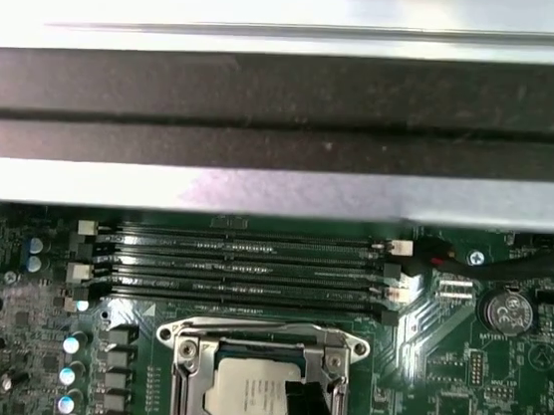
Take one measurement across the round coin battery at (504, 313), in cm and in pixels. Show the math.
Physical size ≈ 2.1 cm
Edges: (498, 330), (515, 290)
Size in the image = √((515 − 498)² + (330 − 290)²) = 43 px
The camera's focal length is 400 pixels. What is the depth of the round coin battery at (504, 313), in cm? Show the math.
Distance from the camera = focal length × physical size / size in the image = 400 × 2.1 / 43 = 19.5 cm
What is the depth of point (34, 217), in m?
0.192
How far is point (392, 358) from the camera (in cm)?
19.2
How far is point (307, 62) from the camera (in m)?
0.046
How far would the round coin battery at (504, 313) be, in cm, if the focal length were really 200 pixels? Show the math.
Distance from the camera = focal length × physical size / size in the image = 200 × 2.1 / 43 = 9.8 cm
